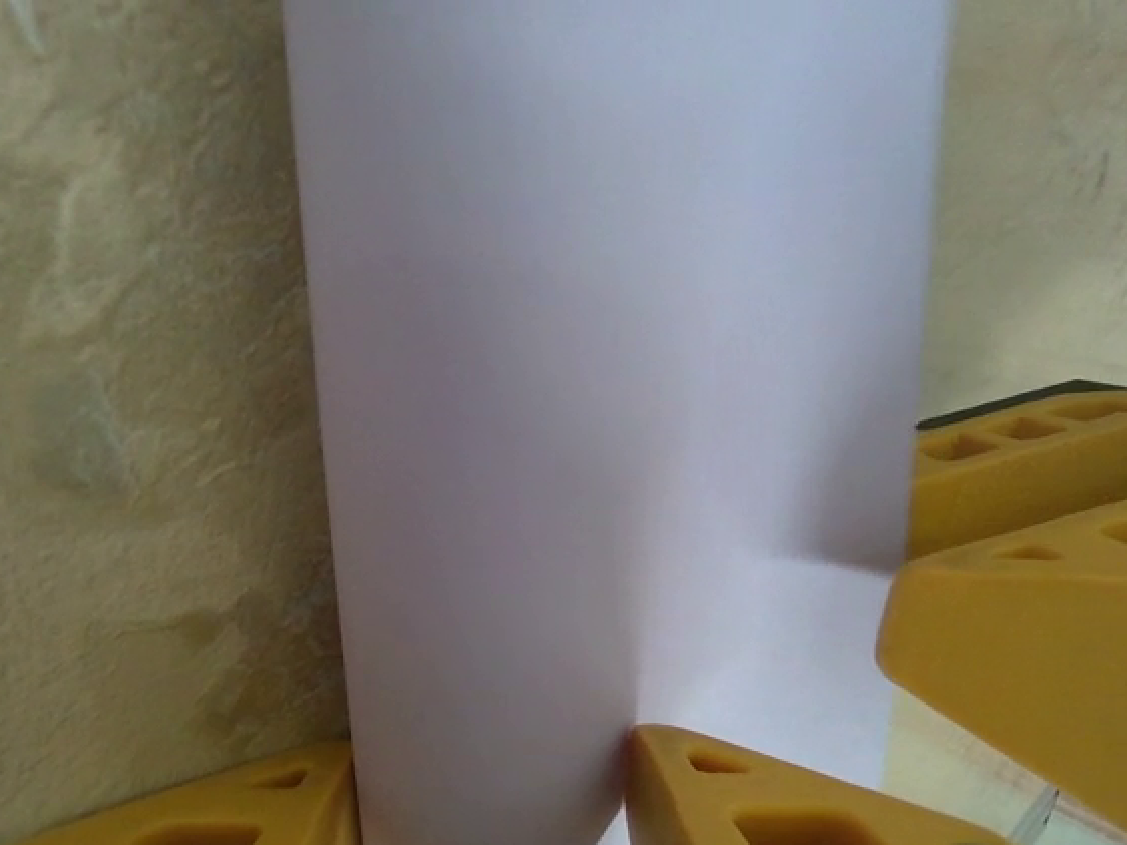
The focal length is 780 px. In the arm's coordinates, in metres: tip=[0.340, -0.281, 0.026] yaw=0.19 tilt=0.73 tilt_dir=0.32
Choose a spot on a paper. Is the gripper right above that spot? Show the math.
Paper: at (618, 235)
Where the gripper would land: (489, 762)
Offset right in the picture ≈ 0.013 m
Offset up in the picture ≈ 0.060 m
Picture right, in the arm's axes = (cos(yaw), sin(yaw)) = (cos(0.19), sin(0.19)) = (0.982, 0.189)
Picture up, in the arm's axes = (-sin(yaw), cos(yaw)) = (-0.189, 0.982)
Move = offset right · picture right + offset up · picture up = 0.013 · (0.982, 0.189) + 0.060 · (-0.189, 0.982) = (0.001, 0.061) m
New position = tip + move = (0.340, -0.281) + (0.001, 0.061) = (0.341, -0.220) m
Distance to move = √(0.001² + 0.061²) = 0.061 m
Lined up (within 0.02 m)? 0.061 ≥ 0.02, so no
